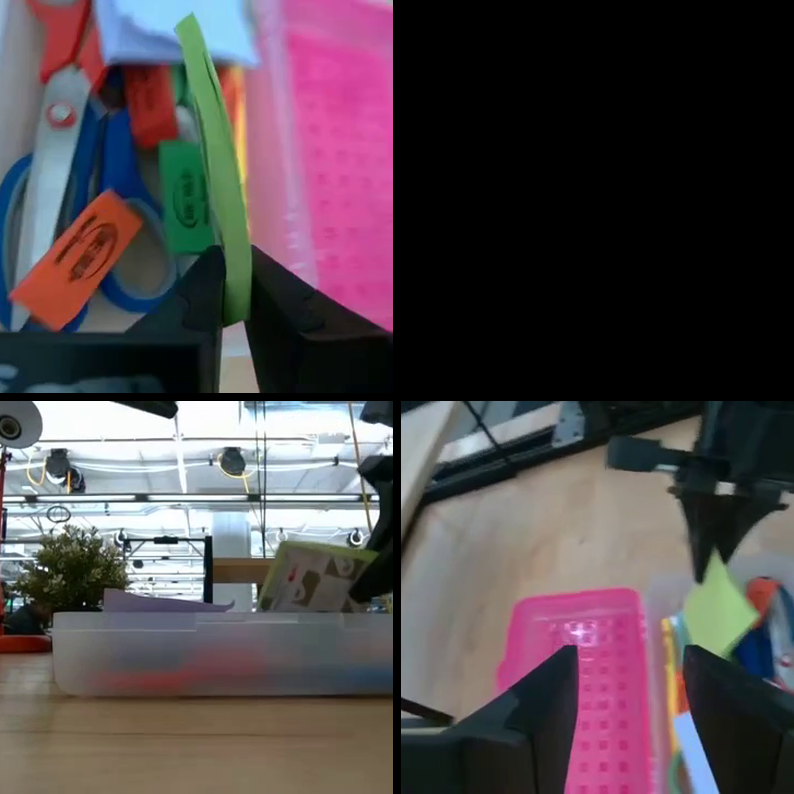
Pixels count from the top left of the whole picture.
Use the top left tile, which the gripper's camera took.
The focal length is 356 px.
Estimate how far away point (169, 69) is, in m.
0.158
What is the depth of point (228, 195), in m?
0.086
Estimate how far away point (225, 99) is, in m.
0.183
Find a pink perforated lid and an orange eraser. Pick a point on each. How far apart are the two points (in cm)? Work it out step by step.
Pink perforated lid: at (379, 164), depth ≈ 25.1 cm
Orange eraser: at (78, 257), depth ≈ 12.1 cm
Difference in the image plane ≈ 17.7 cm
Depth difference = 25.1 - 12.1 = 13.0 cm
Straight-line distance = √(difference in the image plane² + depth difference²) = √(17.7² + 13.0²) = 22.0 cm
